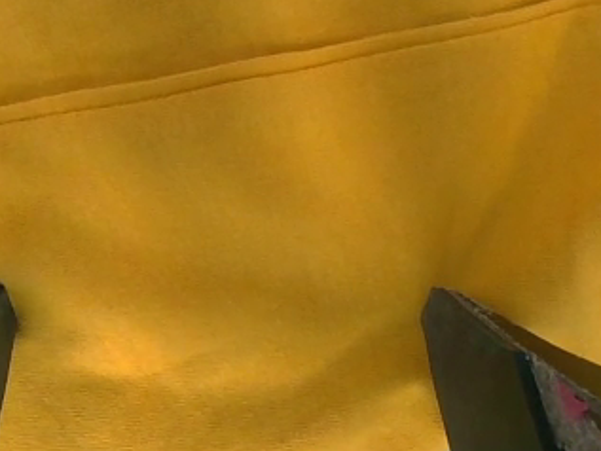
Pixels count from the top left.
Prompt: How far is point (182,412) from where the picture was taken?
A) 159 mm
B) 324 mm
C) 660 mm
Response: A

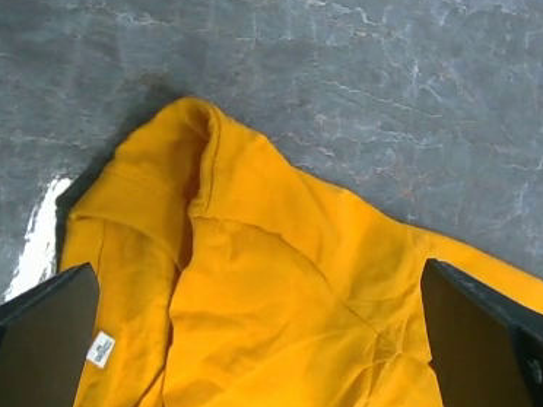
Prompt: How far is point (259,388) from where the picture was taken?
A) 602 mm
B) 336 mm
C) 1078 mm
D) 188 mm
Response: B

